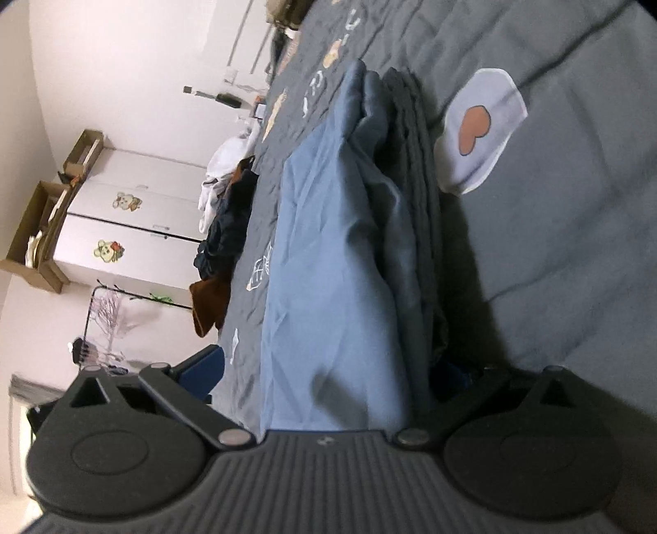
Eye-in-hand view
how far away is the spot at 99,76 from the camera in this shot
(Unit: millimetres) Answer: 1403
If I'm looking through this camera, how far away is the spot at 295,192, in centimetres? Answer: 22.4
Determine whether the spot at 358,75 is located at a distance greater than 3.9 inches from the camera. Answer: yes
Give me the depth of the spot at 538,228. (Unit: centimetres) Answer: 8.6
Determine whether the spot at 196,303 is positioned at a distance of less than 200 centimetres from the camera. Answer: yes
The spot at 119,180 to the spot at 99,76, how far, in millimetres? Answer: 940
